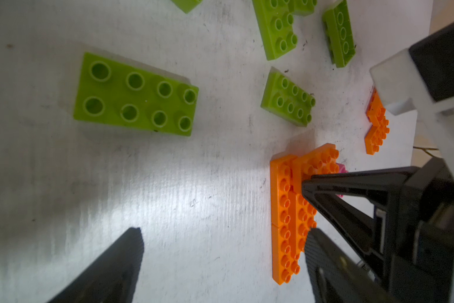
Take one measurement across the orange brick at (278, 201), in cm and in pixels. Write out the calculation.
Real size ≈ 6.6 cm
Opposite edges: (276, 226), (283, 157)
Size in pixels = √((283 − 276)² + (226 − 157)²) = 69 px
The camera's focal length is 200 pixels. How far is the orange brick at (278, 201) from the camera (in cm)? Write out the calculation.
Distance from the camera = focal length × real size / size in pixels = 200 × 6.6 / 69 = 19.1 cm
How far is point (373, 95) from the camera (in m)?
0.317
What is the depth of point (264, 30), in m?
0.163
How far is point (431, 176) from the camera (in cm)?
13.2
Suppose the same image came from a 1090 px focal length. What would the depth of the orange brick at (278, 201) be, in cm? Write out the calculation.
Distance from the camera = focal length × real size / size in pixels = 1090 × 6.6 / 69 = 104.3 cm
